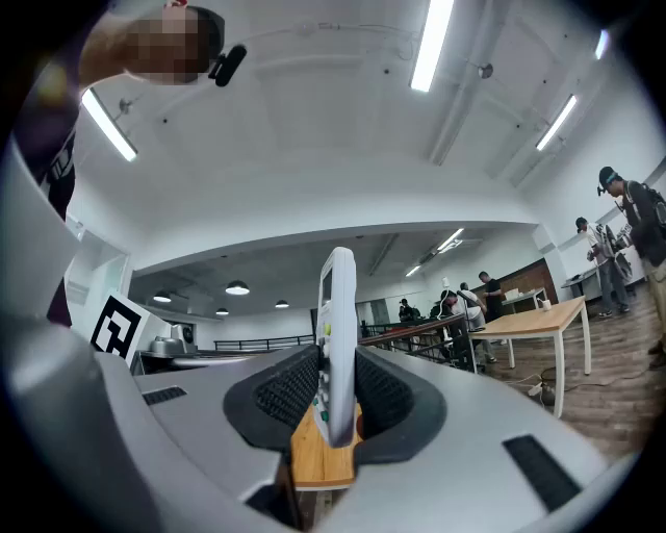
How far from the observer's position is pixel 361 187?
82.49 inches

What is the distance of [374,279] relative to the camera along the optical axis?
7082 millimetres

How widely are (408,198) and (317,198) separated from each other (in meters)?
1.289

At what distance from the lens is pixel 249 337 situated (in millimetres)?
6089

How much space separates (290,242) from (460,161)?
12.050ft

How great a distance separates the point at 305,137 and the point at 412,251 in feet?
17.707

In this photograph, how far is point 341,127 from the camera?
2.002 metres

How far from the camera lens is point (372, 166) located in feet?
7.494

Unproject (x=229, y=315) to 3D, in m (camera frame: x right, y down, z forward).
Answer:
(-4.832, 2.176, 6.250)

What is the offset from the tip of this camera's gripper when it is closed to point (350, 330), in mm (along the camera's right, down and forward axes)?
(16, -12, -8)

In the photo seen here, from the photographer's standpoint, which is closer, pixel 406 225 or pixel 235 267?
pixel 406 225

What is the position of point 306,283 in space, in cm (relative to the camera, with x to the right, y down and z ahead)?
(-130.3, 69.4, 693.8)

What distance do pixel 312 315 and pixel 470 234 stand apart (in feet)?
22.215

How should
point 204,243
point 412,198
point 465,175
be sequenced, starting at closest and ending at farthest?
point 204,243, point 412,198, point 465,175

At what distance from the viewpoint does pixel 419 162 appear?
241.1 centimetres

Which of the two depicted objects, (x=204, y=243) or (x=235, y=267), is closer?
(x=204, y=243)

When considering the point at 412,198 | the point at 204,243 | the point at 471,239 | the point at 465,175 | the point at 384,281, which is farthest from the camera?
the point at 384,281

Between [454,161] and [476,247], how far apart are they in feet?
11.930

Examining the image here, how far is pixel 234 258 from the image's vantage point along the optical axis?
14.554 ft

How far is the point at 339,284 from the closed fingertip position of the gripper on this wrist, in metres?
0.043

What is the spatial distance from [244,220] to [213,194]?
35.82 inches

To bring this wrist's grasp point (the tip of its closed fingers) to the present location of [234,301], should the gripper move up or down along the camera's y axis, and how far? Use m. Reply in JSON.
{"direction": "down", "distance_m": 1.471}

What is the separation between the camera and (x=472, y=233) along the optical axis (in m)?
4.332

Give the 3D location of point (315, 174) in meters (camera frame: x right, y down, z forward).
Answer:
(-0.297, -1.397, 2.146)

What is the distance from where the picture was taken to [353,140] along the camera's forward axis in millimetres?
2201

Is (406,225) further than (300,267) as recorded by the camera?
No

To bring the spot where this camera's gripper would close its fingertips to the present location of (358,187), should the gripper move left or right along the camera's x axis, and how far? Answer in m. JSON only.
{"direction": "right", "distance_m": 0.328}
